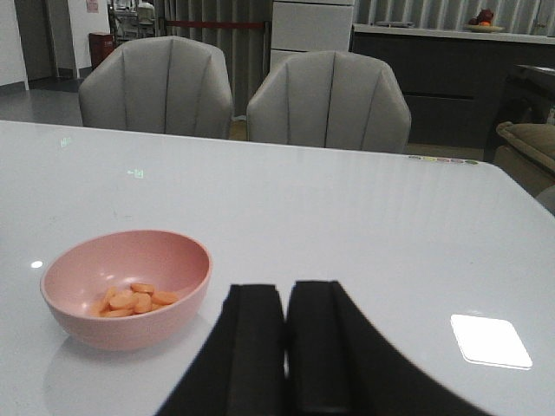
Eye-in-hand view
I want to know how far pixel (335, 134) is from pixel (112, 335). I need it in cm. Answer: 109.7
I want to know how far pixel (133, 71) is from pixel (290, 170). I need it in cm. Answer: 84.9
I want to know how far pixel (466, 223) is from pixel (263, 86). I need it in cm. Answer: 81.7
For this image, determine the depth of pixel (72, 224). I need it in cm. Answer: 54.6
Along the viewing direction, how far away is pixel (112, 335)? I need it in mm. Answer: 316
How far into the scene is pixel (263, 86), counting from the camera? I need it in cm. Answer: 127.1
